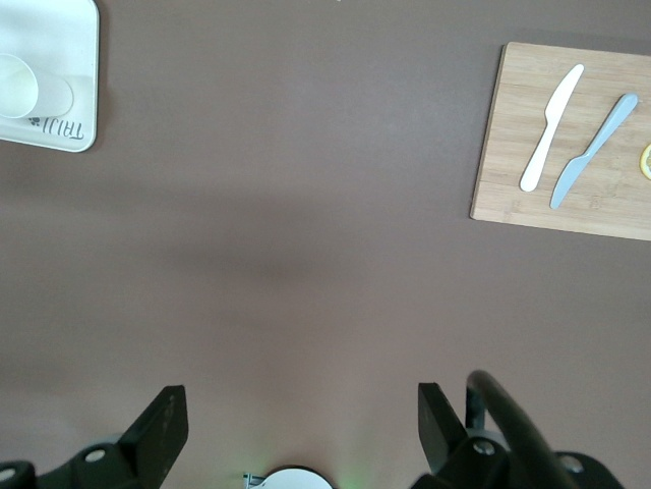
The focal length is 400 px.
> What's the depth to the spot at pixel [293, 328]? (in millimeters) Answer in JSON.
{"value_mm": 636}
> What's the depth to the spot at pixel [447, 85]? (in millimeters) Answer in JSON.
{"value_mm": 540}
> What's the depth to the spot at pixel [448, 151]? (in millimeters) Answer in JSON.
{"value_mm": 560}
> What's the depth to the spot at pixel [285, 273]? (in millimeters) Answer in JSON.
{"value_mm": 615}
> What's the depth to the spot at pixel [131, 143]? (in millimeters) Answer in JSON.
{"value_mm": 581}
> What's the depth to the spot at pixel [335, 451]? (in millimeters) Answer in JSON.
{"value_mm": 686}
